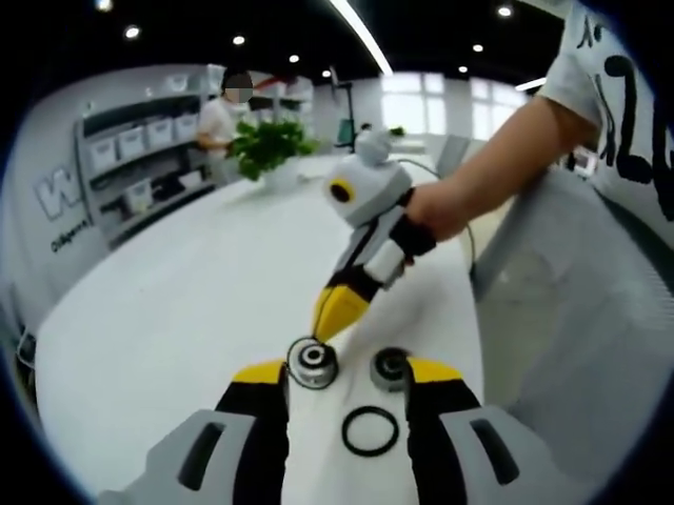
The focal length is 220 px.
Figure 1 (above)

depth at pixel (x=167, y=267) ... 40cm.
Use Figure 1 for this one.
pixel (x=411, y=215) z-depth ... 20cm.
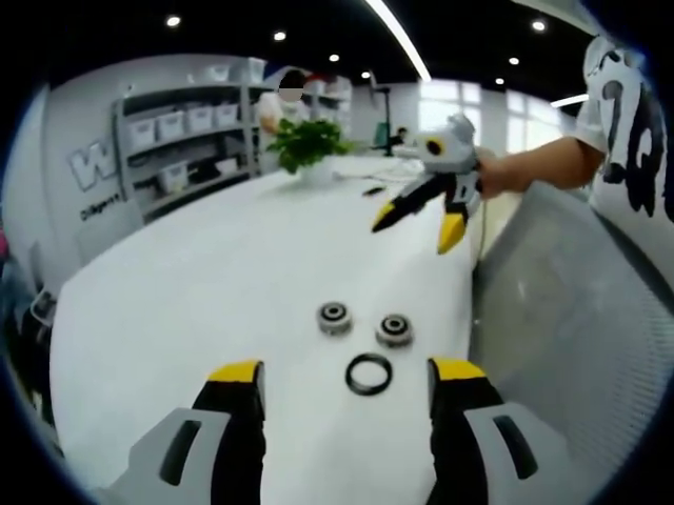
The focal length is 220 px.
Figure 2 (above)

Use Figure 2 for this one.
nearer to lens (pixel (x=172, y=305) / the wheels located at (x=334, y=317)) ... The wheels located at (x=334, y=317).
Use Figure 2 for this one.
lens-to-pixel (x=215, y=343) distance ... 23cm.
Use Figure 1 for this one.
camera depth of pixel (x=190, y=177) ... 199cm.
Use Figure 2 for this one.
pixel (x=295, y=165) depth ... 83cm.
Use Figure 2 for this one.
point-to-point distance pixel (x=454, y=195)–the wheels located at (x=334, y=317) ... 21cm.
